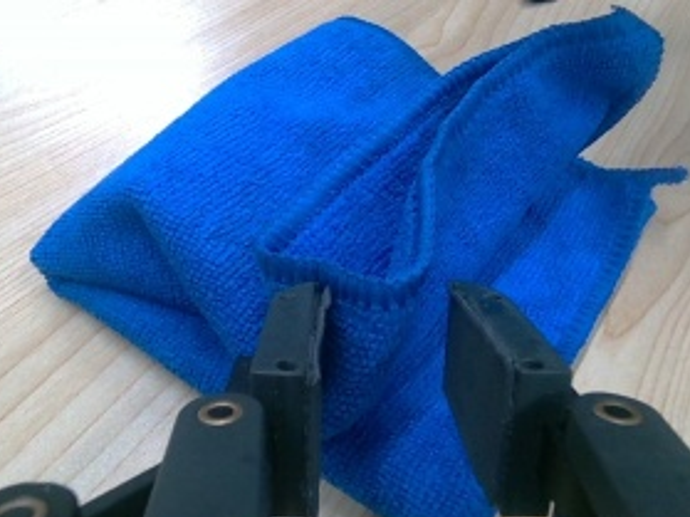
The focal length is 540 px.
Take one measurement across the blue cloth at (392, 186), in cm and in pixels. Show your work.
Real size ≈ 13.9 cm
Edge pixels: (234, 77), (592, 324)
Size in pixels = sqrt((592 - 234)^2 + (324 - 77)^2) = 435 px
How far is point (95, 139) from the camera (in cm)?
20.3
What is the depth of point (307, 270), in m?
0.097
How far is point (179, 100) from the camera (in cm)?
21.8
